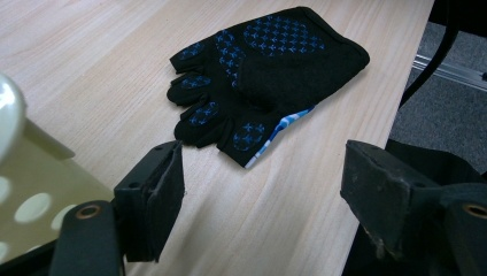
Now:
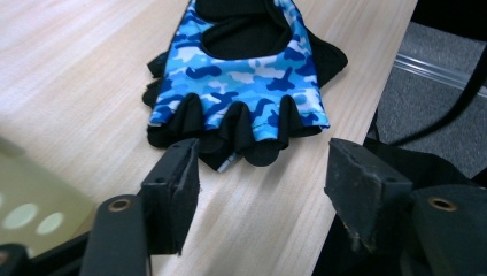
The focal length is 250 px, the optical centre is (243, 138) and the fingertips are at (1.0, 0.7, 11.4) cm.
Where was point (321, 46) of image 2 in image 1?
[343, 43]
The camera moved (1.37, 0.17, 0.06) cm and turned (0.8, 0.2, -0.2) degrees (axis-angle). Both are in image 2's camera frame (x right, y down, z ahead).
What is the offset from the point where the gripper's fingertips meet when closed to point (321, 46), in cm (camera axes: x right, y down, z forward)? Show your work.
In image 1: (343, 43)
Lens distortion: small
Corrected for the turn = (343, 43) rotated by (-0.8, -0.2, 0.2) degrees = (342, 47)
Shift in x = 342 - 321 = 21 px
Pixels from centre = 342 - 243 = 99 px
Depth = (focal length · move right - pixels from centre · move ahead) / shift = (250 · 1.37 - 99 · 0.06) / 21 = (342.5 - 5.94) / 21 = 336.56 / 21 = 16.0 cm
Right of the camera = (x - centre x) · depth / focal length = (321 - 243) · 16.0 / 250 = 5.0 cm
Down from the camera = (y - centre y) · depth / focal length = (46 - 138) · 16.0 / 250 = -5.9 cm
From the fingertips = (right, down, depth) - fingertips = (5.0, -5.9, 16.0) - (1.0, 0.7, 11.4) = (4.0, -6.6, 4.6) cm
Would closing now pinch that exact spot? no
